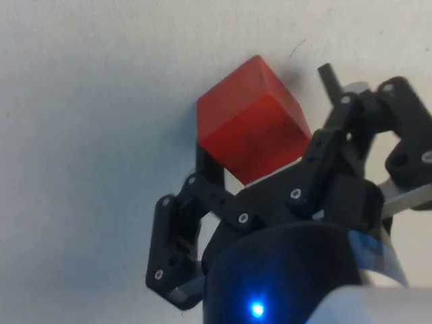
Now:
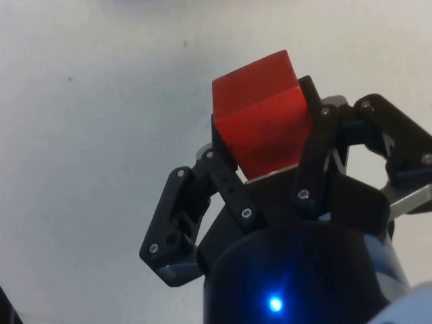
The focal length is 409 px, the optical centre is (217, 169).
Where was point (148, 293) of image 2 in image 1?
[135, 303]
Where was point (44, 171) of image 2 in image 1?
[1, 99]
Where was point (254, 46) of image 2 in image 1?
out of view
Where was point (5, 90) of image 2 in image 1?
out of view
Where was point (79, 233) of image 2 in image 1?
[46, 209]
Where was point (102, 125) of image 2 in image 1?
[115, 26]
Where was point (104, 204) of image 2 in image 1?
[94, 167]
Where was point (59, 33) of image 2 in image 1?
out of view
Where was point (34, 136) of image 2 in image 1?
out of view
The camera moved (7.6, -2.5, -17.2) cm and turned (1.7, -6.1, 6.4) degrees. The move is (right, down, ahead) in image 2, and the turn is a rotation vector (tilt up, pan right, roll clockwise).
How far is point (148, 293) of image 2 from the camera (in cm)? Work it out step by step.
In image 1: (135, 303)
Lens distortion: small
Corrected for the turn = (135, 303) rotated by (-1.7, 6.1, -6.4) degrees = (195, 321)
Parallax in x = 195 - 148 = 47 px
Pixels from centre = 195 - 217 = -22 px
Depth = (focal length × move right - pixels from centre × move ahead) / parallax = (409 × 7.6 - (-22) × (-17.2)) / 47 = (3108.4 - 378.4) / 47 = 2730 / 47 = 58.1 cm
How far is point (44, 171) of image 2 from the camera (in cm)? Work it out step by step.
In image 1: (1, 99)
Lens distortion: small
Corrected for the turn = (1, 99) rotated by (-1.7, 6.1, -6.4) degrees = (49, 135)
Parallax in y = 135 - 171 = -36 px
Pixels from centre = 135 - 169 = -34 px
Depth = (focal length × move down - pixels from centre × move ahead) / parallax = (409 × (-2.5) - (-34) × (-17.2)) / (-36) = (-1022.5 - 584.8) / (-36) = -1607.3 / (-36) = 44.6 cm
